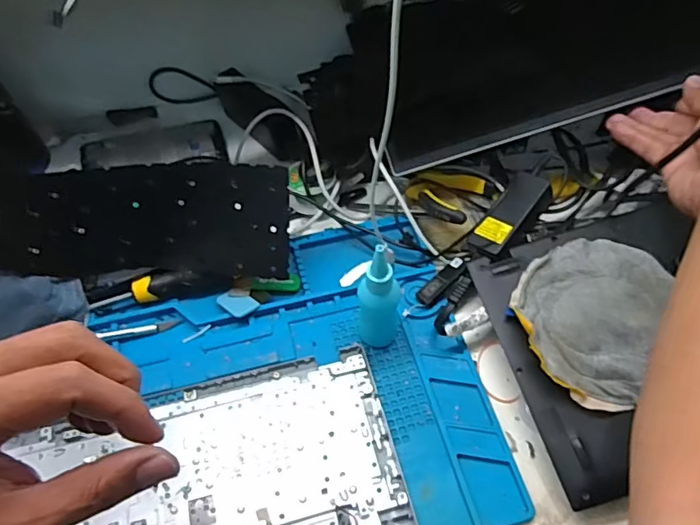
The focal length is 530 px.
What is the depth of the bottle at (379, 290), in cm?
44.4
